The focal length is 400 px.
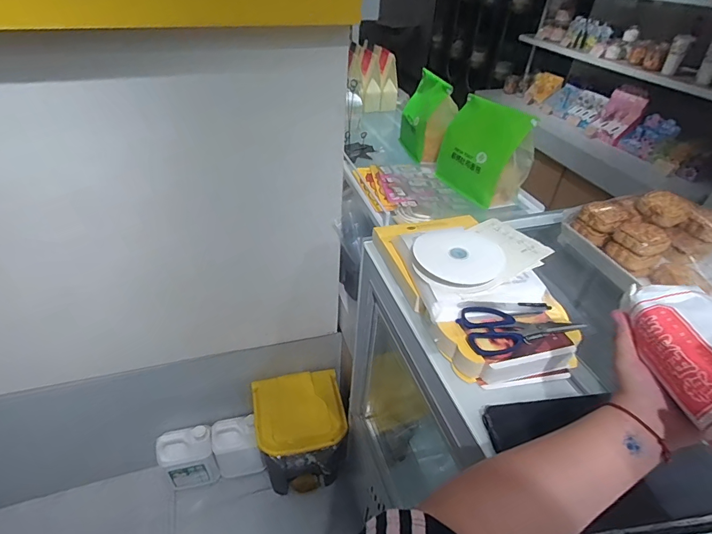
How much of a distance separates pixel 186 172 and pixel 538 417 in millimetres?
1071

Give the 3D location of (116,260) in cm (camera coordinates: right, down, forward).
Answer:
(-74.9, -1.8, 121.6)

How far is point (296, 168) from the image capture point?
112.7 cm

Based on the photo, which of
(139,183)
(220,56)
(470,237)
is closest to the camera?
(470,237)

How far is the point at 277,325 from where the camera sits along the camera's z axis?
1.37 meters

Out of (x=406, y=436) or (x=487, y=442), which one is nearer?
(x=487, y=442)

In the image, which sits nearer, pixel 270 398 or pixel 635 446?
pixel 635 446

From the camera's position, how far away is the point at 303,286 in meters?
1.30

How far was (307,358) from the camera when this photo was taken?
1.40 meters

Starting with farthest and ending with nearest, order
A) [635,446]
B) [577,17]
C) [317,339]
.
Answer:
1. [577,17]
2. [317,339]
3. [635,446]

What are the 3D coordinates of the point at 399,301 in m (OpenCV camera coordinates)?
(0.072, 0.060, 0.684)

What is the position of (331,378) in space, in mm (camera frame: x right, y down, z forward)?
(-85, 381, 1348)

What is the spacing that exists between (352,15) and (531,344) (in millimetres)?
637

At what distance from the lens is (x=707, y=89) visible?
1.12m

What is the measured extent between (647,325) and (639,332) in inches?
0.41

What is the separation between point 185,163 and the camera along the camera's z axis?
1135mm

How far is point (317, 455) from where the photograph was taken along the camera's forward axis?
1219mm

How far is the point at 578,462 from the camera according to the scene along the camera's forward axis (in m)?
0.34

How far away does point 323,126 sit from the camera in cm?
102.7

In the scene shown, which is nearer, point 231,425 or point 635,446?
point 635,446

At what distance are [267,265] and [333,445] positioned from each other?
0.60m

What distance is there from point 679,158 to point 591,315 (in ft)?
3.14

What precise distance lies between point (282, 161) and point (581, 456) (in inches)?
38.77
